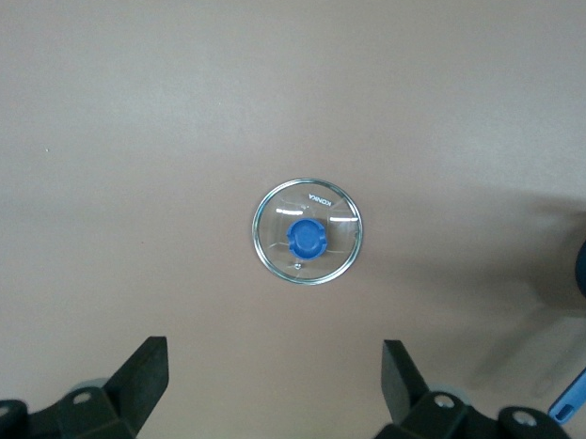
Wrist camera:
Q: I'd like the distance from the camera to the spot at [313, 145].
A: about 21.9 in
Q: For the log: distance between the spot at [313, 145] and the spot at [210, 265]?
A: about 10.1 in
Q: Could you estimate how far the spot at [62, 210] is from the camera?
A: about 23.4 in
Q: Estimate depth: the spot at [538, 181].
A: about 21.7 in
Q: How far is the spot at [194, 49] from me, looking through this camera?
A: about 21.3 in
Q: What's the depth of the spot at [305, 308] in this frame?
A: about 23.8 in
